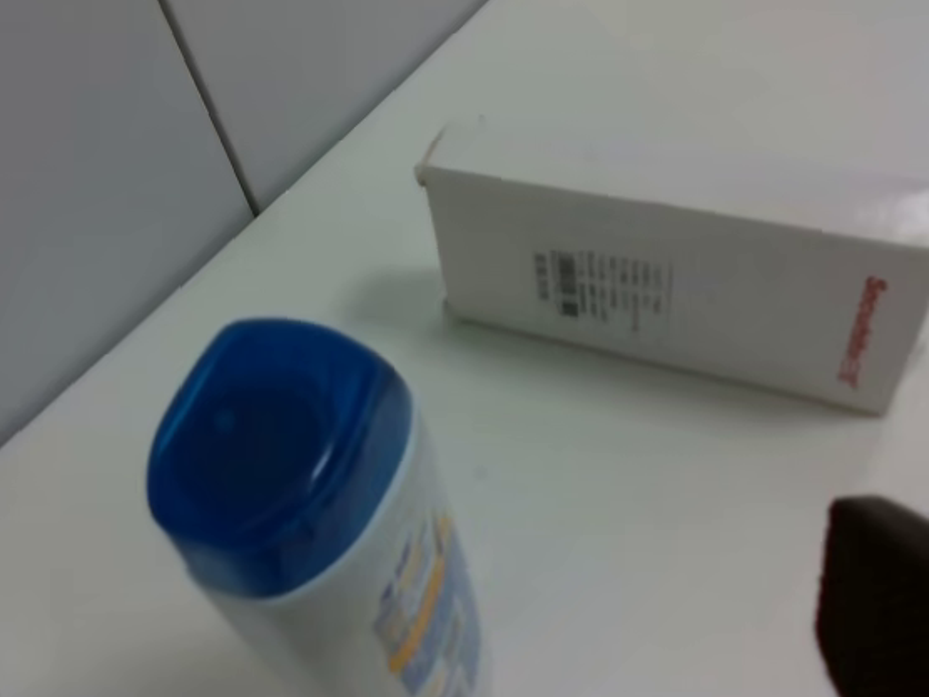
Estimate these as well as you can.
> How broad is the blue cap? Report lengths in centimeters. A rough figure will do.
Roughly 4 centimetres.
> What is the distance between the camera and the blue cap? Report lengths in centimeters. A rough figure will do.
About 16 centimetres from the camera.
